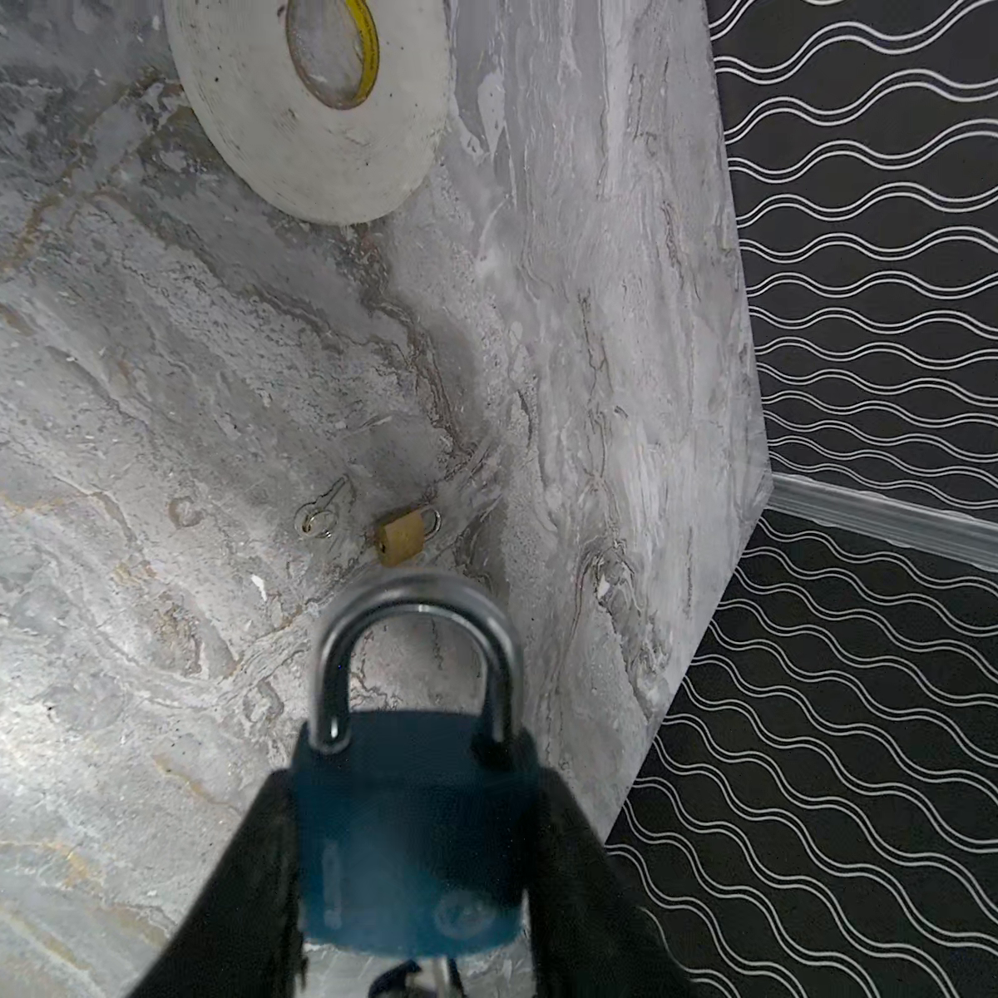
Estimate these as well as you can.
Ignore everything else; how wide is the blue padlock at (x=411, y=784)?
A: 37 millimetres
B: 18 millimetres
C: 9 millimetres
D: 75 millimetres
A
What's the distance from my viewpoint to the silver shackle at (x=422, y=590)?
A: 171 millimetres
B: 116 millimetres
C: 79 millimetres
C
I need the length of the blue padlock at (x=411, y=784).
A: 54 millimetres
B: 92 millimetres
A
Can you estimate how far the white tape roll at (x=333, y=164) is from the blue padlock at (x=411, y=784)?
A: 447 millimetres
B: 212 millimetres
B
